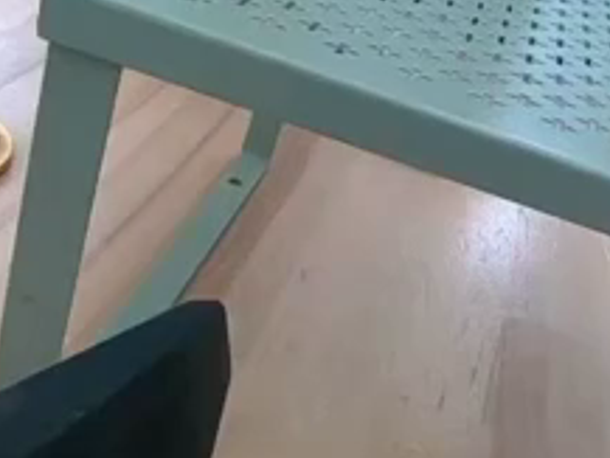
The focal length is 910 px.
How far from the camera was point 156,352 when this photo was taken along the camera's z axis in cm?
9.4

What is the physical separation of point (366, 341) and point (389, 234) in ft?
0.288

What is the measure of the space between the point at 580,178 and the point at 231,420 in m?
0.183

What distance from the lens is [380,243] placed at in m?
0.443

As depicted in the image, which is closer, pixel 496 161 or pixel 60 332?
pixel 496 161

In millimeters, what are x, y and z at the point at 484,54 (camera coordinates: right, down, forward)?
(43, -41, 211)

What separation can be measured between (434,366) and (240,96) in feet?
0.699

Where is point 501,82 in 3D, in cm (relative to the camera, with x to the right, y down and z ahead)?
(4.4, -3.3, 19.9)

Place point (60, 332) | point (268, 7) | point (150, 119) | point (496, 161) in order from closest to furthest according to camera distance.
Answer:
point (496, 161) → point (268, 7) → point (60, 332) → point (150, 119)

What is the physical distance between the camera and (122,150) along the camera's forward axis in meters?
0.454

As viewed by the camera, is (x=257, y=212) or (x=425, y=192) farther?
(x=425, y=192)

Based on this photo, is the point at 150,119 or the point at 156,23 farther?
the point at 150,119

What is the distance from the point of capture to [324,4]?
8.41 inches

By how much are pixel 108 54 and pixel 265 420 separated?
17.1 cm

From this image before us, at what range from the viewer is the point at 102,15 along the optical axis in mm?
186

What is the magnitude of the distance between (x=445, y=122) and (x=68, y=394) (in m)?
0.108

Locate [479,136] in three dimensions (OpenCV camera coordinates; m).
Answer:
(0.034, -0.018, 0.174)

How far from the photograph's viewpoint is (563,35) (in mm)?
242

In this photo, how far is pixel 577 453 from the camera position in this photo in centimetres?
34.5

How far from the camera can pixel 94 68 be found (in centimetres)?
19.6

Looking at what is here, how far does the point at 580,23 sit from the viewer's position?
0.846ft

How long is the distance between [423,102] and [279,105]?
0.028 meters

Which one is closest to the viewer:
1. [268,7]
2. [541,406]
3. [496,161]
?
[496,161]
